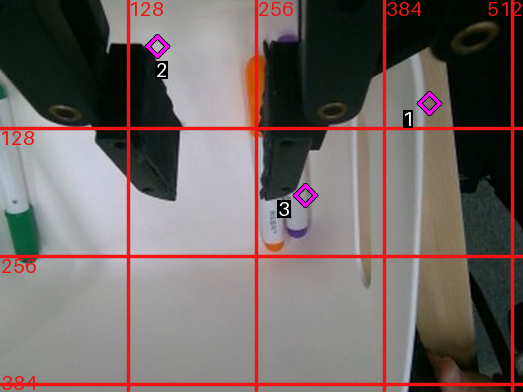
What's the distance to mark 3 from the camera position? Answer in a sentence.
Seen from the camera, mark 3 lies at a depth of 10 inches.
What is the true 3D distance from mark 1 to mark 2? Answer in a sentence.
The direct distance between mark 1 and mark 2 works out to 7 inches.
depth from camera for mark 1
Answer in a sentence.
Mark 1 sits 9 inches from the camera.
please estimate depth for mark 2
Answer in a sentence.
Mark 2 has a depth from the camera of 8 inches.
